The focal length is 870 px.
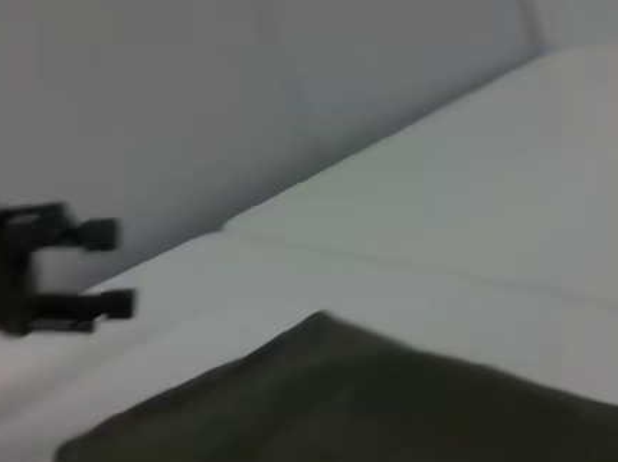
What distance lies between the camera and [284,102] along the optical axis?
101.9cm

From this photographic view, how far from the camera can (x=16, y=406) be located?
641 mm

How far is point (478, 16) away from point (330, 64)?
24.6cm

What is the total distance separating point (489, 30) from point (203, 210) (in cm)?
48.1

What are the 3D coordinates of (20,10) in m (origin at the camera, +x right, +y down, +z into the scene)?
(-0.280, -0.215, 0.845)

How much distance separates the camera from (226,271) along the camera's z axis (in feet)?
2.583

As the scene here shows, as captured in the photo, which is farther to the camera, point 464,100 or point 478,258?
point 464,100

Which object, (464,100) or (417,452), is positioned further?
(464,100)

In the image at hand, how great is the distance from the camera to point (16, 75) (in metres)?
0.849

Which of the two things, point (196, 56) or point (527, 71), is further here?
point (527, 71)

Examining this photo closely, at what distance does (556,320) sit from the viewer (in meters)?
0.531

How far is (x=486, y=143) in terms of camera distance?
92.8 centimetres

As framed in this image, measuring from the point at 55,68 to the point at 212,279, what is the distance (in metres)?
0.282

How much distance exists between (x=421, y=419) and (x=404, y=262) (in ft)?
0.756

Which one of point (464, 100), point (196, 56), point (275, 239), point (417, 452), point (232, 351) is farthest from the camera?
point (464, 100)

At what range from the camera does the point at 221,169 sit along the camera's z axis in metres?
0.983

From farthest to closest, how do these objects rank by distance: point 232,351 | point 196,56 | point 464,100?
1. point 464,100
2. point 196,56
3. point 232,351

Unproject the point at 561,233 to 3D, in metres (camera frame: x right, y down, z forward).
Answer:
(0.186, 0.002, 0.649)

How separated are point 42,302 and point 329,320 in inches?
7.69

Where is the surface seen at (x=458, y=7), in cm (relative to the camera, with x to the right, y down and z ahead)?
(19.6, -29.3, 114.5)

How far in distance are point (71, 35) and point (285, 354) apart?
1.508 ft

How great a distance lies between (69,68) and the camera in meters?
0.877

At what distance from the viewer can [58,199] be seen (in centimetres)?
88.3
